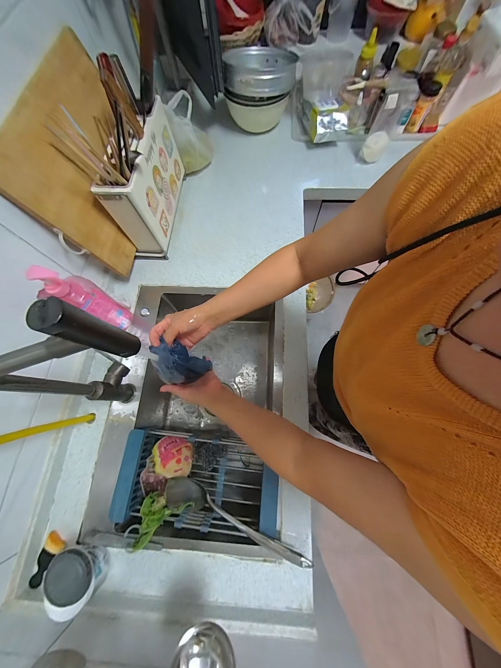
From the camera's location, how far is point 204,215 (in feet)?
2.446

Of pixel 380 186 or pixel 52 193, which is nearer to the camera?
pixel 380 186

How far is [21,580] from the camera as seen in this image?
453 mm

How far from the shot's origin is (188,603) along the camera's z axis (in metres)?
0.432

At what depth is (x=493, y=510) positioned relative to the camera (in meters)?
0.138

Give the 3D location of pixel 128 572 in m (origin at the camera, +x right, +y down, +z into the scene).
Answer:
(-0.262, 0.513, 0.465)

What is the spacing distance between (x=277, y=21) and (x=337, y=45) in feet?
0.899

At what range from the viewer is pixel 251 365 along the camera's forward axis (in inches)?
31.41

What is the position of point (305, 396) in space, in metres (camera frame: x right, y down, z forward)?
(0.143, 0.164, 0.564)

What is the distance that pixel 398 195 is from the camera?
0.706ft

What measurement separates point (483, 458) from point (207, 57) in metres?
1.120

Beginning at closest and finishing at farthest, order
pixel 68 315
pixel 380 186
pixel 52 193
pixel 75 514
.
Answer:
pixel 68 315, pixel 380 186, pixel 52 193, pixel 75 514

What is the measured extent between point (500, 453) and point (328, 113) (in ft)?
3.393

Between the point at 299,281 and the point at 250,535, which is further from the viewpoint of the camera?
the point at 250,535

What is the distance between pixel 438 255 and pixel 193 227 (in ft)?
2.313

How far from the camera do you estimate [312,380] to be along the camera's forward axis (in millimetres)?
1258

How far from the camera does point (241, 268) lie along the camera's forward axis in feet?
2.256

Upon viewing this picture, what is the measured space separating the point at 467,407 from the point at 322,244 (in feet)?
0.864

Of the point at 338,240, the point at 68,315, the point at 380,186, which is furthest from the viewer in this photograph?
the point at 338,240

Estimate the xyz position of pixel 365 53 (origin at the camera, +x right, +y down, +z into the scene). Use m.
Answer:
(0.421, -1.024, 0.790)

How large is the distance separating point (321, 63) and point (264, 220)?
1.867 ft

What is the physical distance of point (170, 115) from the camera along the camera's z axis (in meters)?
0.644
